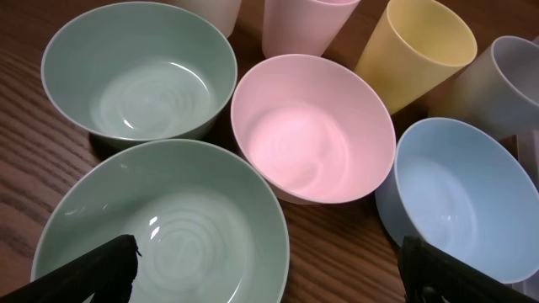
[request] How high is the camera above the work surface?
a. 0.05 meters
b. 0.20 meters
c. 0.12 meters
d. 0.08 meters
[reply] b.
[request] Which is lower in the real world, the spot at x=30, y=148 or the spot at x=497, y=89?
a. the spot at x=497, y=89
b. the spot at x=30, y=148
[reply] b.
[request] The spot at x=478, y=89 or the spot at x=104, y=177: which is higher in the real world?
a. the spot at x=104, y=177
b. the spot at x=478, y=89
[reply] b.
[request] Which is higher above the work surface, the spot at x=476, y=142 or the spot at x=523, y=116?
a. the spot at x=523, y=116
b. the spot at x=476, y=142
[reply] a.
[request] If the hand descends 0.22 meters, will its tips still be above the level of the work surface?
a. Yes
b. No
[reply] b.
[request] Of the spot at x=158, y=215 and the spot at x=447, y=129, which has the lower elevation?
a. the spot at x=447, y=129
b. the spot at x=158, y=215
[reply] b.
